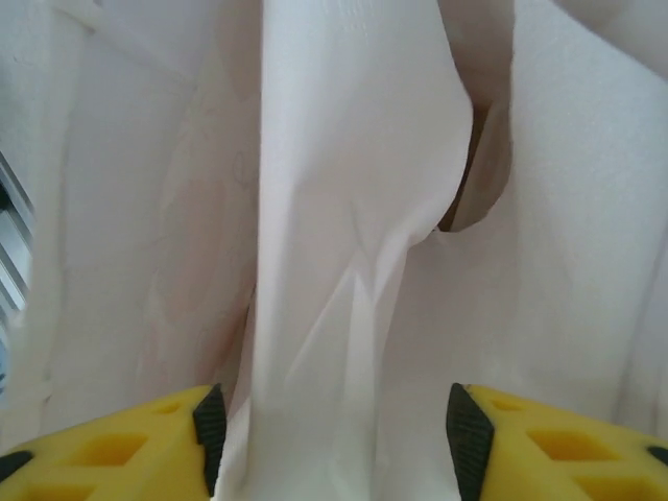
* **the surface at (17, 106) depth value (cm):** 34.5
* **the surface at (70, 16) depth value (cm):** 7.5
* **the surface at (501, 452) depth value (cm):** 6.6
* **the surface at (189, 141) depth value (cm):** 12.0
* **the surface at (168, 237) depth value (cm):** 12.5
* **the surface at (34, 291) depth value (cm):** 8.3
